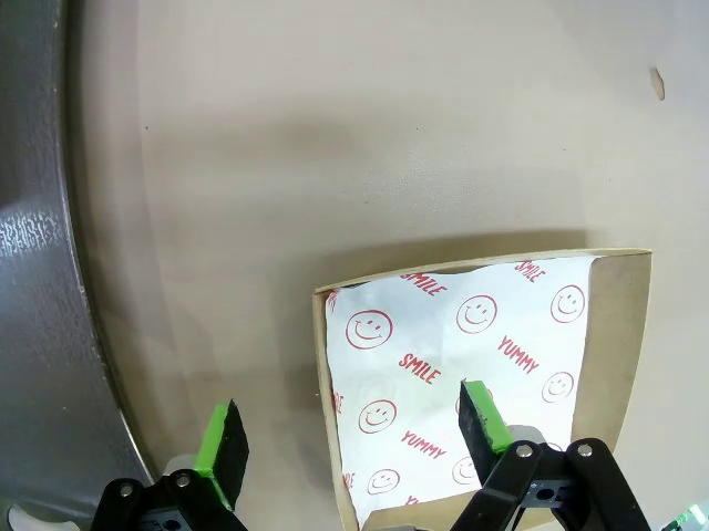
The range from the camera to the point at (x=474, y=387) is 0.127 m.
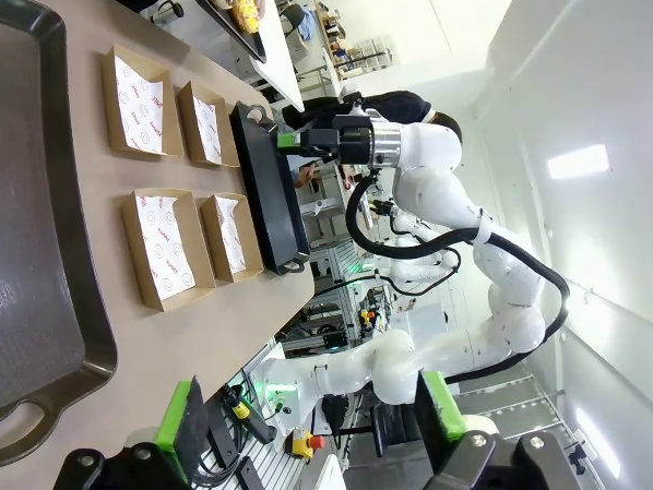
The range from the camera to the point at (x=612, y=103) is 1.924 m.
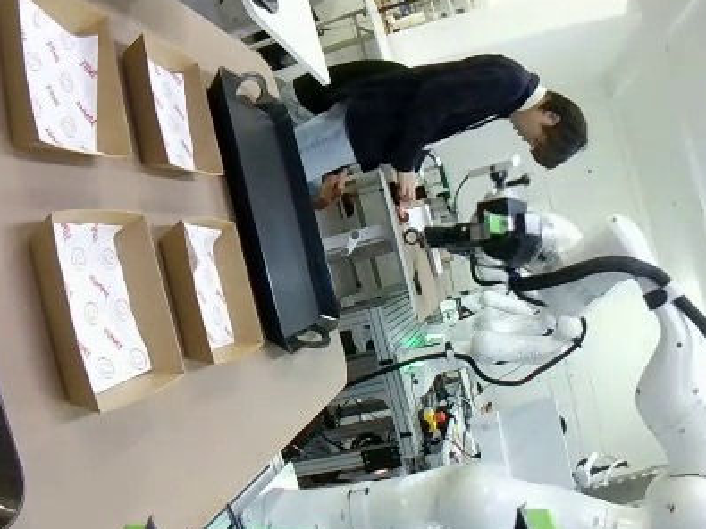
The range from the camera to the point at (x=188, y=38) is 0.788 m.
